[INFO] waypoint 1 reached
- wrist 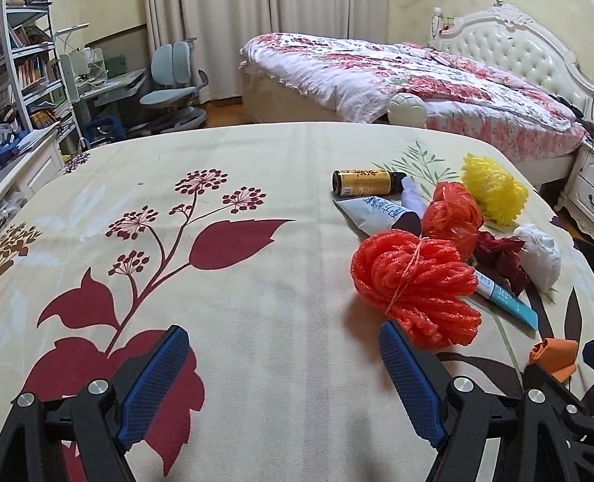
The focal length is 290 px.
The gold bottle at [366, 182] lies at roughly 0.247 meters from the camera.
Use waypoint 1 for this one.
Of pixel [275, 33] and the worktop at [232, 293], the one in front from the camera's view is the worktop at [232, 293].
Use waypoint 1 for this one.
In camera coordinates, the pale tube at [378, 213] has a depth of 0.200 meters.
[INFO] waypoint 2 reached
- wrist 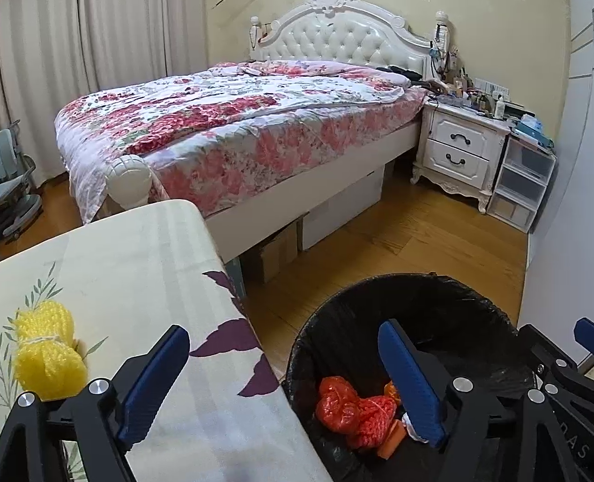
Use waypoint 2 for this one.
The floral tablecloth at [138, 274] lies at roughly 0.230 meters from the camera.
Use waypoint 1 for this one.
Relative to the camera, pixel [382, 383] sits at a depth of 0.136 meters.
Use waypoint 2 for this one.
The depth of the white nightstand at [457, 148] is 1.420 meters.
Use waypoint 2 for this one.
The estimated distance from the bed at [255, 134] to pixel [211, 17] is 2.912 meters.
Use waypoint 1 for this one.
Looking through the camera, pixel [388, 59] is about 1.055 meters away.
